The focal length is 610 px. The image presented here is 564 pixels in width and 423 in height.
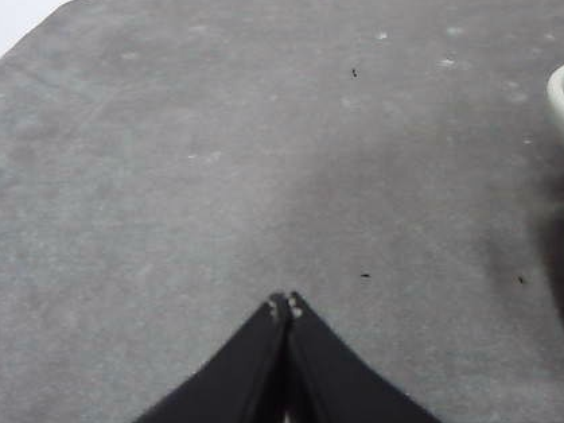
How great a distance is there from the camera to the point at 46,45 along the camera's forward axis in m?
0.630

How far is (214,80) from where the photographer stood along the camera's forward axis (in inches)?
20.33

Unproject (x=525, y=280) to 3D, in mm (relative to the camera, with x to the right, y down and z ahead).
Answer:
(116, 33, 294)

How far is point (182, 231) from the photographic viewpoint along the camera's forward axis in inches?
13.69

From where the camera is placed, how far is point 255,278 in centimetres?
31.1

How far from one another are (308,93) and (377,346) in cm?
26.1

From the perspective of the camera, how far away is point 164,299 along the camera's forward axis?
304mm

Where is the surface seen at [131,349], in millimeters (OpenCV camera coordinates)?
(-68, 62, 280)

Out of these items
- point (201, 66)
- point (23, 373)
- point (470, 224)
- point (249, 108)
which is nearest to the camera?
point (23, 373)

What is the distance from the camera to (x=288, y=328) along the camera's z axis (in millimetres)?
112

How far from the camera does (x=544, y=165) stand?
371 mm

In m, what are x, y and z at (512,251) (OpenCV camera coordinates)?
(0.117, 0.020, 0.311)

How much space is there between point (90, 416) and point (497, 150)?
0.929 ft

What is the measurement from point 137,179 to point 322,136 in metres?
0.128

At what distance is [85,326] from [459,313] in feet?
0.574

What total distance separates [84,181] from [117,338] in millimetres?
149

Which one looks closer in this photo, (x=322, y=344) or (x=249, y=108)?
(x=322, y=344)

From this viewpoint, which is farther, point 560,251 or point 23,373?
point 560,251

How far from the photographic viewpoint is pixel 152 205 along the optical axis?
1.215 ft

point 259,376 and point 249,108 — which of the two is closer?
point 259,376

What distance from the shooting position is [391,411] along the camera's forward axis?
8.3 cm

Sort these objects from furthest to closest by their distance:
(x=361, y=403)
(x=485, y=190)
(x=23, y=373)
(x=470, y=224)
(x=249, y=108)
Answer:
1. (x=249, y=108)
2. (x=485, y=190)
3. (x=470, y=224)
4. (x=23, y=373)
5. (x=361, y=403)

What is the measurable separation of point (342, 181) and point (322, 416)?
0.298 metres
